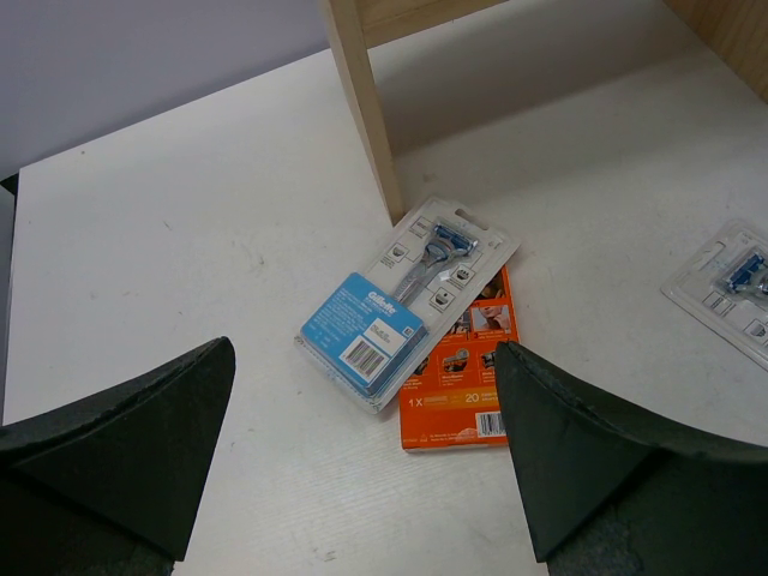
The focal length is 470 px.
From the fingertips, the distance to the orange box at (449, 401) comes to 22.9cm.
